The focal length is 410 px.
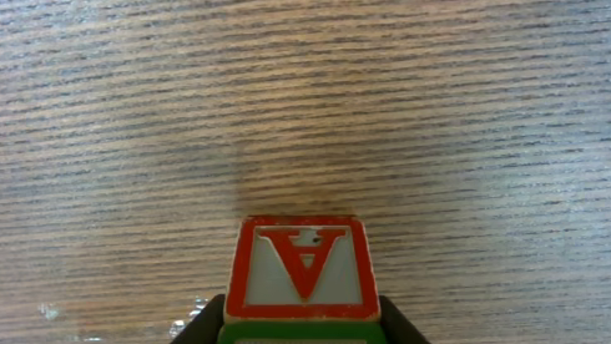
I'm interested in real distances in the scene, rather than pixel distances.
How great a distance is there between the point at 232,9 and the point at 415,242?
7.2cm

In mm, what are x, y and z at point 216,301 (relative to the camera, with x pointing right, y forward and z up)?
(-19, 86, -27)

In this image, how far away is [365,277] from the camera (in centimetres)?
8.4

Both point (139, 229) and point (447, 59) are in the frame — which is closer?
point (447, 59)

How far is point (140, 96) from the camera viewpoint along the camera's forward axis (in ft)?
0.278

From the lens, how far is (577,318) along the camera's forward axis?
12.4 cm

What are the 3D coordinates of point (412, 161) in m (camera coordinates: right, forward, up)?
(0.025, 0.093, 0.002)

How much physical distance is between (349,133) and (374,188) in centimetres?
1.6

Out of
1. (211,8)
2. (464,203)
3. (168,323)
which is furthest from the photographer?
(168,323)

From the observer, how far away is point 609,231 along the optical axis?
105 millimetres

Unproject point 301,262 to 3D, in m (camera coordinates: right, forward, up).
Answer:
(-0.001, 0.086, -0.019)

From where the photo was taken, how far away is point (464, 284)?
4.54 inches

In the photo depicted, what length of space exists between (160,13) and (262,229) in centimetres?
5.0

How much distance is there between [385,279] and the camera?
0.114m

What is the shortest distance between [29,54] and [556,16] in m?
0.104

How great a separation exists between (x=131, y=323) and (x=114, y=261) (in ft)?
0.087

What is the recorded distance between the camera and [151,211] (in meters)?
0.101

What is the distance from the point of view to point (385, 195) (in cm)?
9.8

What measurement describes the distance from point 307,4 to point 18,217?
0.295ft

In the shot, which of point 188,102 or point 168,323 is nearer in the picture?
point 188,102

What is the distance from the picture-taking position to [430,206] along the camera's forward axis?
0.100 metres

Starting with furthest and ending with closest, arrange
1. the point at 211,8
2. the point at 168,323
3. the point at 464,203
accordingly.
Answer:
the point at 168,323 → the point at 464,203 → the point at 211,8
